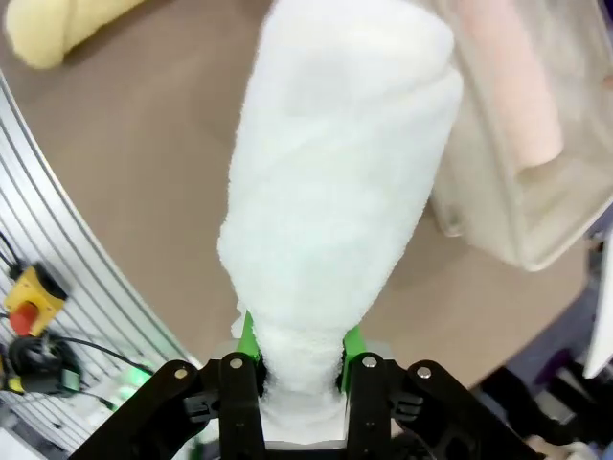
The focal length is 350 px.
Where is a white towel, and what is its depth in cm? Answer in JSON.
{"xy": [335, 192], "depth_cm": 10.2}
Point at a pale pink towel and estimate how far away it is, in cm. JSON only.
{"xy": [508, 86], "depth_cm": 27.0}
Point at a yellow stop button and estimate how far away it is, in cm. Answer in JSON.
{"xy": [29, 302], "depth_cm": 37.1}
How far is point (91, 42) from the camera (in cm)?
23.2
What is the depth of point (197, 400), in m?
0.094
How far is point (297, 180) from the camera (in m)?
0.103
